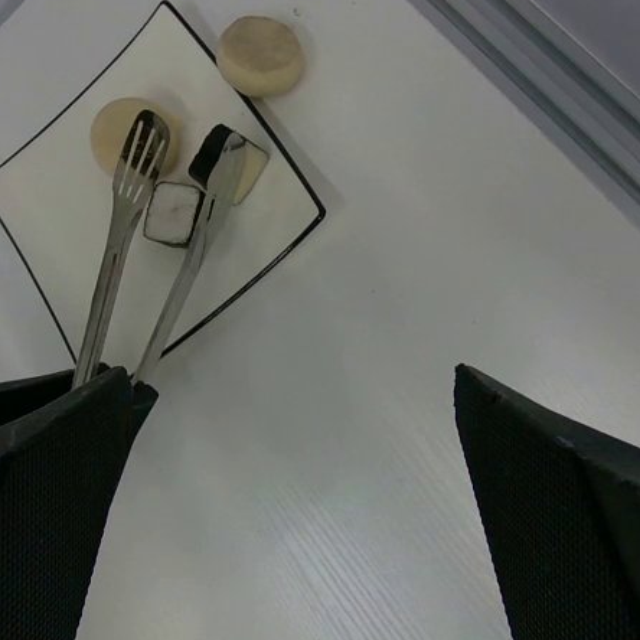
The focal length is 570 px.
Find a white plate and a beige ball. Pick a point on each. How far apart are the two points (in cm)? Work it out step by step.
White plate: at (49, 195), depth ≈ 45.2 cm
Beige ball: at (261, 58), depth ≈ 37.4 cm
Offset across the image ≈ 19.1 cm
Depth offset = 45.2 - 37.4 = 7.8 cm
Distance = √(offset across the image² + depth offset²) = √(19.1² + 7.8²) = 20.6 cm
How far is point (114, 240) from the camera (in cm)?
41.0
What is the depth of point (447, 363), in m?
0.348
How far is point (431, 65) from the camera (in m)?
0.373
